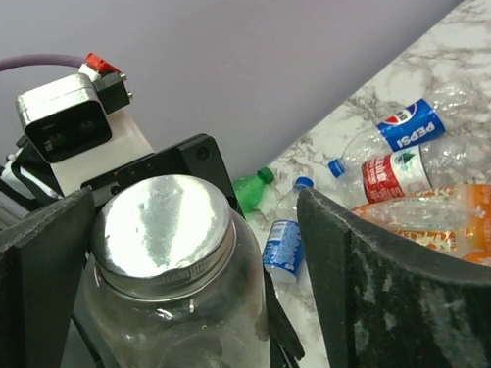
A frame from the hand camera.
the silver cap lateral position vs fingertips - left by 1.0 cm
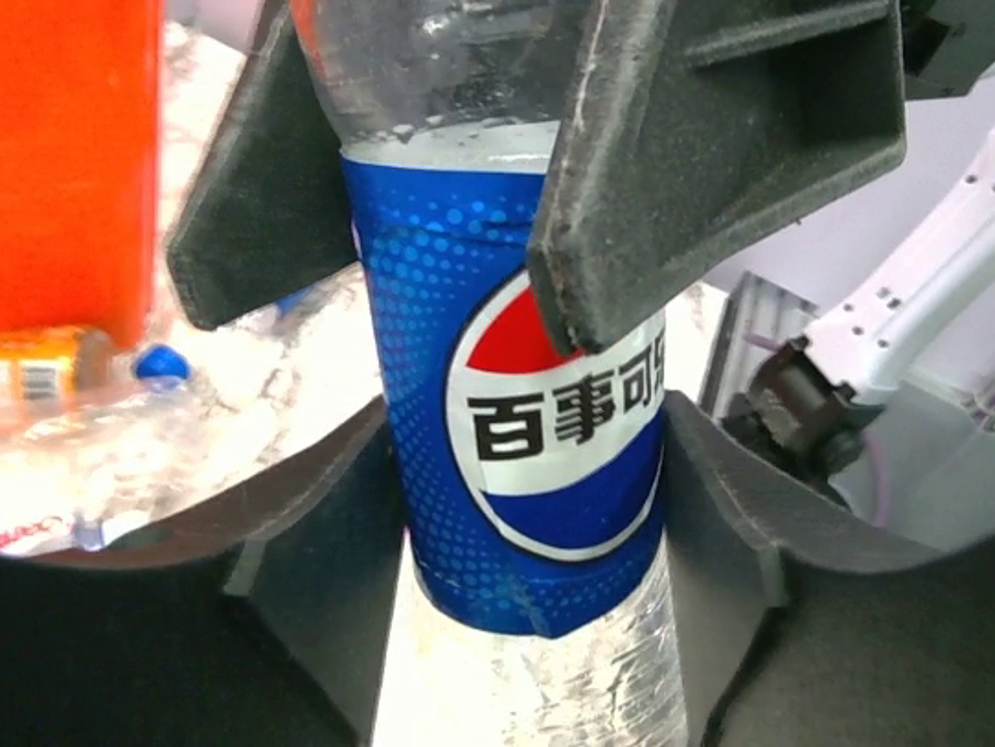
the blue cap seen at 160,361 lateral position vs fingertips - left by 25.5 cm
